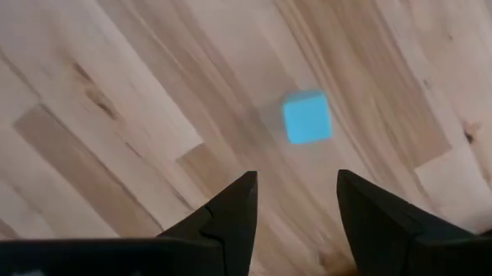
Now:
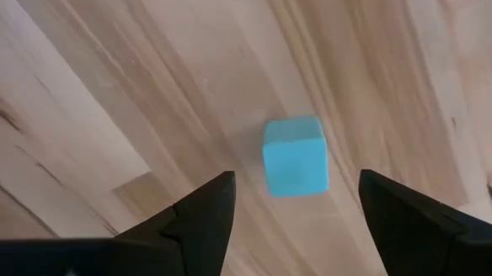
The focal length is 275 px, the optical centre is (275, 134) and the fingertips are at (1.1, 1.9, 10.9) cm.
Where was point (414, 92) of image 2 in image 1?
[391, 64]
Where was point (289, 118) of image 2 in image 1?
[300, 91]
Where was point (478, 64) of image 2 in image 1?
[436, 37]
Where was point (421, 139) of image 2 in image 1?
[403, 98]
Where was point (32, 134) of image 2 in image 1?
[123, 121]
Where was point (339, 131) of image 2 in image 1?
[339, 98]
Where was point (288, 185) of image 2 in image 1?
[302, 134]
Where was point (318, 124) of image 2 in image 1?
[321, 94]
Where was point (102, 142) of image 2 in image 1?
[169, 123]
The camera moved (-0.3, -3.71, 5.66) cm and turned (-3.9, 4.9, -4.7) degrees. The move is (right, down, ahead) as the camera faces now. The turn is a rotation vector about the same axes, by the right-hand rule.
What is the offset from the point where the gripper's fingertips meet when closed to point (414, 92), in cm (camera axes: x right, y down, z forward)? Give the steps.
Match in image 1: (391, 64)
Lens distortion: small
Corrected for the turn = (391, 64) rotated by (3.9, -4.9, 4.7) degrees = (372, 55)
Shift in x = 372 - 414 = -42 px
Pixels from centre = 372 - 275 = 97 px
Depth = (focal length * move right - pixels from centre * move ahead) / shift = (275 * (-0.3) - 97 * 5.66) / (-42) = (-82.5 - 549.02) / (-42) = -631.52 / (-42) = 15.0 cm
Right of the camera = (x - centre x) * depth / focal length = (414 - 275) * 15.0 / 275 = 7.6 cm
Down from the camera = (y - centre y) * depth / focal length = (92 - 134) * 15.0 / 275 = -2.3 cm
Offset = (right, down, depth) - fingertips = (7.6, -2.3, 15.0) - (1.1, 1.9, 10.9) = (6.5, -4.2, 4.1) cm
Is that point where the fingertips would close? no
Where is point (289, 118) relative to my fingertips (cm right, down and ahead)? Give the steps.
Match in image 1: (300, 91)
Lens distortion: small
Corrected for the turn = (300, 91) rotated by (3.9, -4.9, 4.7) degrees = (281, 73)
Shift in y = 73 - 118 = -45 px
Pixels from centre = 73 - 134 = -61 px
Depth = (focal length * move down - pixels from centre * move ahead) / shift = (275 * (-3.71) - (-61) * 5.66) / (-45) = (-1020.25 - (-345.26)) / (-45) = -674.99 / (-45) = 15.0 cm
Right of the camera = (x - centre x) * depth / focal length = (289 - 275) * 15.0 / 275 = 0.8 cm
Down from the camera = (y - centre y) * depth / focal length = (118 - 134) * 15.0 / 275 = -0.9 cm
Offset = (right, down, depth) - fingertips = (0.8, -0.9, 15.0) - (1.1, 1.9, 10.9) = (-0.3, -2.8, 4.1) cm
Is that point where the fingertips would close? no
